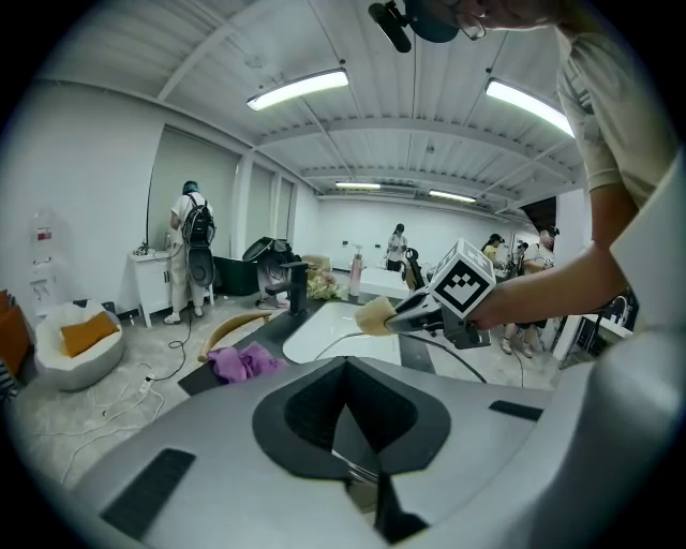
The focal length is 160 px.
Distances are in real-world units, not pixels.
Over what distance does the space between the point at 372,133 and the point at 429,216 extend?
9.862 feet

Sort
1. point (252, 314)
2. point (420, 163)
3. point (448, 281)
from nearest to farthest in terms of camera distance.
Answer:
1. point (448, 281)
2. point (252, 314)
3. point (420, 163)

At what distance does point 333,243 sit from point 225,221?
10.677 feet

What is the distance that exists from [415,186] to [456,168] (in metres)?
1.263

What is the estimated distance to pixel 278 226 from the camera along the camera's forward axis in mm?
3994

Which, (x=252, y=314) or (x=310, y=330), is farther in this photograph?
(x=252, y=314)

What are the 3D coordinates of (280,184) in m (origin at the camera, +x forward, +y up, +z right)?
(3.544, 2.261, -1.538)

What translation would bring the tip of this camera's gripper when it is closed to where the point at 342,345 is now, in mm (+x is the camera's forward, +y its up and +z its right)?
(304, -132, -9)

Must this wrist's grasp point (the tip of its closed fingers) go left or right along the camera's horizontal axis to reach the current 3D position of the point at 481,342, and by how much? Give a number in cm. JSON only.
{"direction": "right", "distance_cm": 20.8}

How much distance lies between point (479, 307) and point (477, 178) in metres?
4.348

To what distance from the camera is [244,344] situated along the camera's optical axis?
0.342m

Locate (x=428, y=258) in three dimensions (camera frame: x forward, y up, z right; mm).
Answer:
(4507, 528, 2551)

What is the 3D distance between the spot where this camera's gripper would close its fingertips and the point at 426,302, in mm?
179

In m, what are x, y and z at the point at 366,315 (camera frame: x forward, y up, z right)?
(0.320, -0.079, 0.047)

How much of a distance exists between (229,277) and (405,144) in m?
3.707

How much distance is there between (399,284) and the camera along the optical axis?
6.918 feet

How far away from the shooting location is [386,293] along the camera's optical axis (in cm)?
195.6

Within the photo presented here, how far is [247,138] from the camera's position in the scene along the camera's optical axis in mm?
2095

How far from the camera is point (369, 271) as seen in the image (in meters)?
2.783

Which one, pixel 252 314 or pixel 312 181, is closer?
pixel 252 314

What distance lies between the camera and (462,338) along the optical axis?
0.206 metres

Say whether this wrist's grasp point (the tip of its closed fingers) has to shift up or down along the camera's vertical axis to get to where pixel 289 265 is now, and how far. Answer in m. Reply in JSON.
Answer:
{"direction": "up", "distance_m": 0.089}

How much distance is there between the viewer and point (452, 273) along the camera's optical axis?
175 millimetres

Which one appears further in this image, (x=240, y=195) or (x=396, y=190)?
(x=396, y=190)

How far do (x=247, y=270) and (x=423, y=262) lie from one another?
14.850 feet

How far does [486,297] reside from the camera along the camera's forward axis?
16.4 cm

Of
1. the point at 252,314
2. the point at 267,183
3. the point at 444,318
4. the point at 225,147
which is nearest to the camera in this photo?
the point at 444,318
